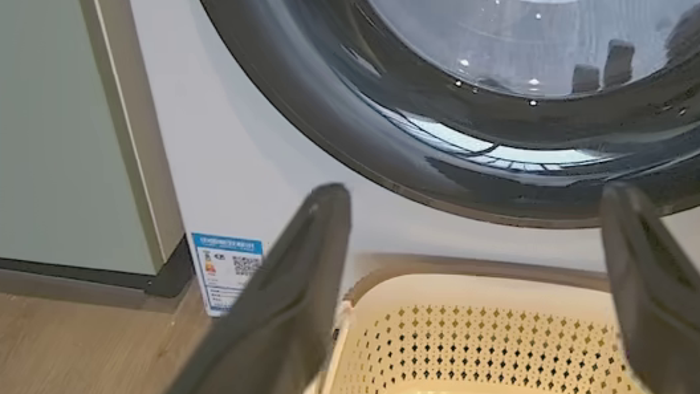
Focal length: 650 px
Query: The basket at (x=483, y=271): more than 100 cm from the lens or not?
Result: no
Query: camera to point (x=562, y=165) distance pls
I need it in centimeters.
Result: It's roughly 45.7 cm from the lens.
Query: Depth of point (x=505, y=370) from the viewer, in centimeters?
Result: 63.2 cm, roughly.
